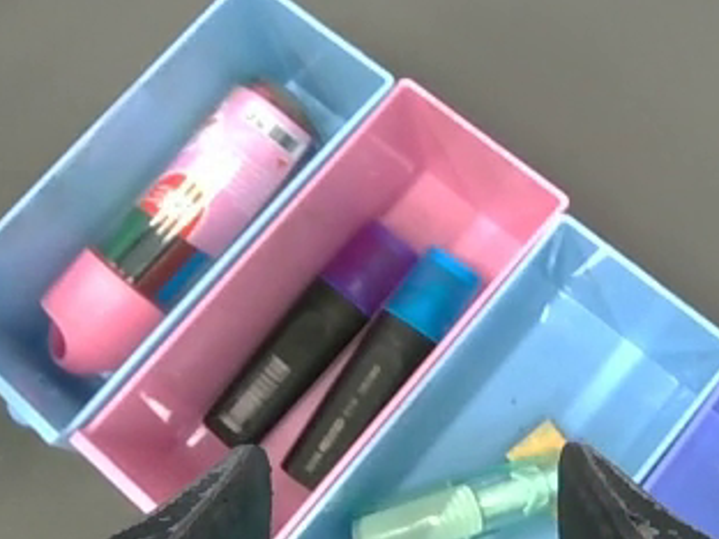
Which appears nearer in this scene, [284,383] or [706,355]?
[706,355]

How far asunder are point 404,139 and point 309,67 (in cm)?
4.9

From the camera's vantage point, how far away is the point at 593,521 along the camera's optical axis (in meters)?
0.115

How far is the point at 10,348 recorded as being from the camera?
34.2 cm

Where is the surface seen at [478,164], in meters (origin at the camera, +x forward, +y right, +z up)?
(0.330, 0.044, 0.038)

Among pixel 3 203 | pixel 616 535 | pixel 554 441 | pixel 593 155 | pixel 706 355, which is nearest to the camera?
pixel 616 535

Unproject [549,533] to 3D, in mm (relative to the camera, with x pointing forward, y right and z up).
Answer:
(333, 72, -101)

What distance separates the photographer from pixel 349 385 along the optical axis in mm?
346

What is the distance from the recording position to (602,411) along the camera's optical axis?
1.132 feet

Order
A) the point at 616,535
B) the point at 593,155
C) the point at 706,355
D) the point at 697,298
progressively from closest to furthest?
the point at 616,535 < the point at 706,355 < the point at 697,298 < the point at 593,155

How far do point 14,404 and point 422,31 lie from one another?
0.760 ft

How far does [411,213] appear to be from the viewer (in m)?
0.379

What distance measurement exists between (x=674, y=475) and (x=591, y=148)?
14.1 centimetres

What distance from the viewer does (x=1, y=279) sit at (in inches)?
13.32

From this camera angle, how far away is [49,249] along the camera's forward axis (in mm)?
349

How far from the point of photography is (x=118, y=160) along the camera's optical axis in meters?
0.349

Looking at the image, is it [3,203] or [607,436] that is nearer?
[607,436]

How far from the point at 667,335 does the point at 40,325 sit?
0.241 meters

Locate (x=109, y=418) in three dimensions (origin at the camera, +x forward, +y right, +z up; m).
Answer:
(0.301, -0.082, -0.049)

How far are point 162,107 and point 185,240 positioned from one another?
5.1 centimetres

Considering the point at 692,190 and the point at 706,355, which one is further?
the point at 692,190

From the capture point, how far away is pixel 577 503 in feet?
0.415

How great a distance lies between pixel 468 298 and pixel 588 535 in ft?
0.778
